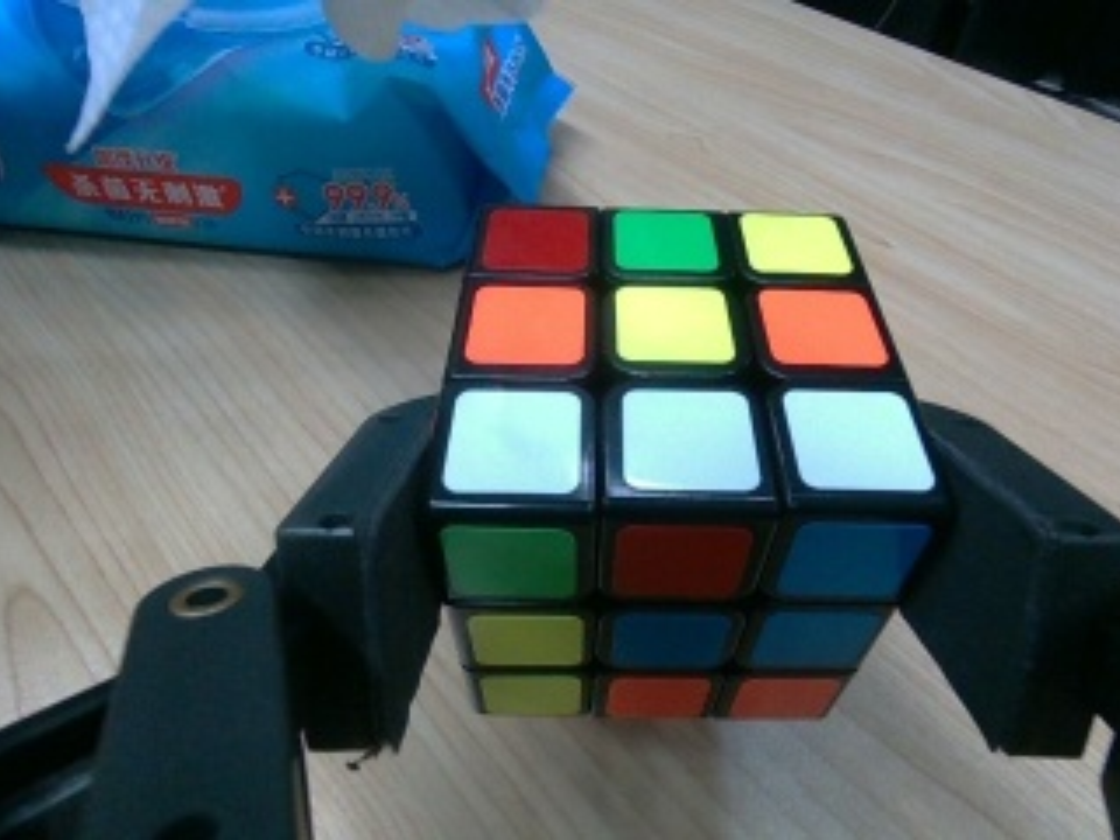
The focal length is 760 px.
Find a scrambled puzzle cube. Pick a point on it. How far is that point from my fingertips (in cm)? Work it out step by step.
Where the fingertips would meet: pixel (650, 477), depth: about 11.2 cm
Scrambled puzzle cube: pixel (691, 495), depth: about 7.1 cm
Ahead = object depth - fingertip depth = 7.1 - 11.2 = -4.1 cm
Right of the fingertips: about 0.1 cm
Down from the fingertips: about -0.1 cm
Distance = sqrt(ahead^2 + right^2 + down^2) = sqrt((-4.1)^2 + 0.1^2 + (-0.1)^2) = 4.1 cm
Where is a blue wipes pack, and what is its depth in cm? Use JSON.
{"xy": [274, 145], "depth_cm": 22.2}
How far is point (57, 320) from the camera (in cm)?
23.3
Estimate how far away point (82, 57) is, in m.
0.22
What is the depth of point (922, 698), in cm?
16.1
